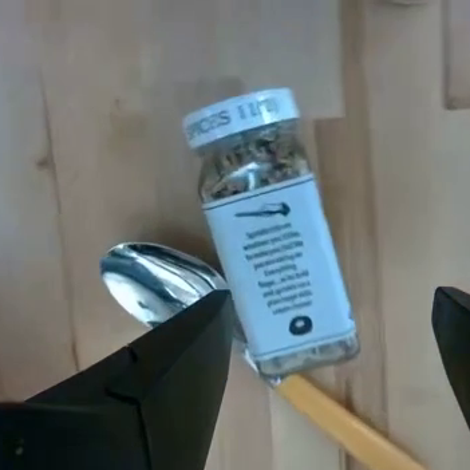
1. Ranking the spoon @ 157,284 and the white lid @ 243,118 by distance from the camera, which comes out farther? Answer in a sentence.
Ranking the spoon @ 157,284 and the white lid @ 243,118 by depth, the farther comes out as the spoon.
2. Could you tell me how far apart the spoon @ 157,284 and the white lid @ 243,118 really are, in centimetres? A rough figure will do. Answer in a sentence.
distance from the spoon @ 157,284 to the white lid @ 243,118 is roughly 8 centimetres
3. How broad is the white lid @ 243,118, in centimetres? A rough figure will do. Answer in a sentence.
To fit around the white lid @ 243,118, the fingers should spread 1 centimetre.
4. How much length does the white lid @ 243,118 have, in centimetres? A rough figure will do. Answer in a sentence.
The estimated length of the white lid @ 243,118 is 4 centimetres.
